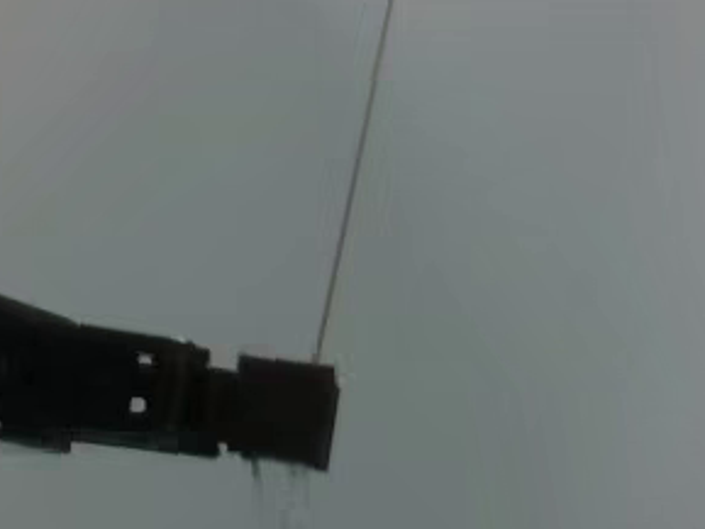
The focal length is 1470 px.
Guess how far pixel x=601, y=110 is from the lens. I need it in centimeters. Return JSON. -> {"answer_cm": 67.2}
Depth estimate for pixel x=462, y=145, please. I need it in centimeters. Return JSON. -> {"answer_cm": 71.0}
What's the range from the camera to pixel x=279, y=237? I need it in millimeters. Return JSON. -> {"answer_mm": 752}
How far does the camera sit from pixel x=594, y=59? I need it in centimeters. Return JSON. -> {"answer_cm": 68.7}
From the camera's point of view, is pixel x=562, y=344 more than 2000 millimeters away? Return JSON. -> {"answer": false}
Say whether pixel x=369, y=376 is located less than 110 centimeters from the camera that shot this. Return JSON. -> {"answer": true}
